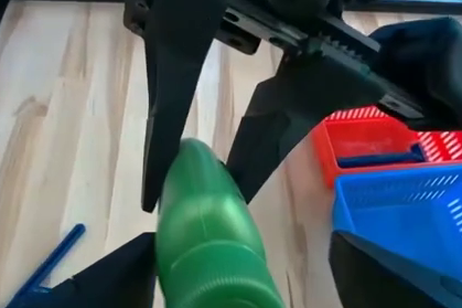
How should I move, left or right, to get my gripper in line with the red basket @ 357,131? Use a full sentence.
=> Relative to my fingers, the red basket @ 357,131 is on my right.
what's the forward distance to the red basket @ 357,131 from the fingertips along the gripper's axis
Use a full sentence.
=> Measured along the approach axis, the fingertips are short of the red basket @ 357,131 by 0.327 metres.
